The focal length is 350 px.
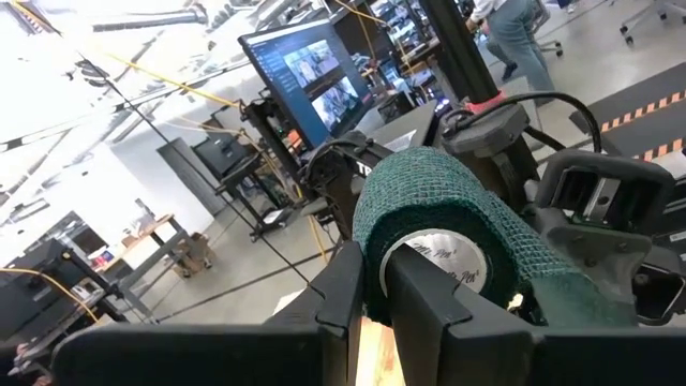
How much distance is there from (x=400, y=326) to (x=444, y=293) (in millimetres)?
26

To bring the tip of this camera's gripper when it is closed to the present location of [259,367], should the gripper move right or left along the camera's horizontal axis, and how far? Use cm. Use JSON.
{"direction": "left", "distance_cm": 1.9}

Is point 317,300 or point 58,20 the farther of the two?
point 58,20

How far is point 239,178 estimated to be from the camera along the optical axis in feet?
13.405

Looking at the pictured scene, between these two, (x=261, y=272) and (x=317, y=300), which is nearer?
(x=317, y=300)

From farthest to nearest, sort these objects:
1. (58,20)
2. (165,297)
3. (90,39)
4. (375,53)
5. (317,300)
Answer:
(165,297)
(375,53)
(90,39)
(58,20)
(317,300)

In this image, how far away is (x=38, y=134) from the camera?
10.761 ft

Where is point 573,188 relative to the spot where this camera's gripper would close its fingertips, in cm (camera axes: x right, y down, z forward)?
(13.4, -2.4, 10.7)

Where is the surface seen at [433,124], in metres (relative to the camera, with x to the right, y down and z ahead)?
(0.323, -0.262, 1.275)

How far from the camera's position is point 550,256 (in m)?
0.103

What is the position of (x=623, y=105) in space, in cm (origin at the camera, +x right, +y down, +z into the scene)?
(196.4, -64.2, 242.9)

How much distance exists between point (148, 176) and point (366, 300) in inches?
217.62

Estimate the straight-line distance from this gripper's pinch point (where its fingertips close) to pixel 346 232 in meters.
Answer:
0.532

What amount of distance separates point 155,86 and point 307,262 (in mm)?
3150

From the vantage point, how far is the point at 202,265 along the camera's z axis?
15.344 feet

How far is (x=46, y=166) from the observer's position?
411.9 centimetres

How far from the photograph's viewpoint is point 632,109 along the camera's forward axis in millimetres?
2327

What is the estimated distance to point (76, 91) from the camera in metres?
3.637

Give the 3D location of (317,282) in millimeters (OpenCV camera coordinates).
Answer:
(-6, 18, 73)

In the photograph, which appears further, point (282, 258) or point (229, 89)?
point (229, 89)

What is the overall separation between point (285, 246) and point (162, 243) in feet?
5.542

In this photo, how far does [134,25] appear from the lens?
338.0cm

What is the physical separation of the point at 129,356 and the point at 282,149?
3.900ft

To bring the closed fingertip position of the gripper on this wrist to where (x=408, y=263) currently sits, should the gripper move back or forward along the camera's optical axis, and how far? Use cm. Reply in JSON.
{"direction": "back", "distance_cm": 2.4}

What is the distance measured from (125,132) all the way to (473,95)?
17.722ft

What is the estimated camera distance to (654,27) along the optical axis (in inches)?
125.73

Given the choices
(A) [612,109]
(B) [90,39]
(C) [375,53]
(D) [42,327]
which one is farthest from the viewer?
(C) [375,53]
